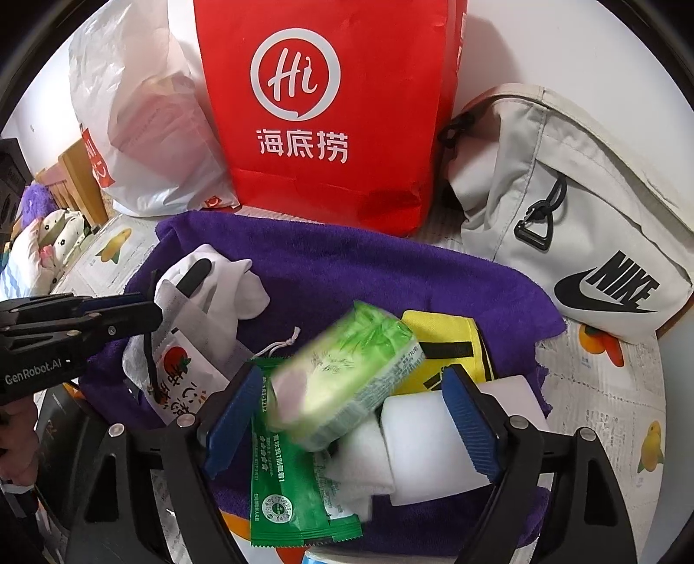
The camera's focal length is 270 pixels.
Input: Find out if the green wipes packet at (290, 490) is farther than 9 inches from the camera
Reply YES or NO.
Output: NO
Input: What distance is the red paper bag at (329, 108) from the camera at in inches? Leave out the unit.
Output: 6.6
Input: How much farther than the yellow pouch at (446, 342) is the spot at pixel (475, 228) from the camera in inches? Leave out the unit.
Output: 3.1
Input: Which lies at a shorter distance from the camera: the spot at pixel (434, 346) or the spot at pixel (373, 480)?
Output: spot at pixel (373, 480)
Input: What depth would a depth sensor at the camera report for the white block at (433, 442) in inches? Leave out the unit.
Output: 3.7
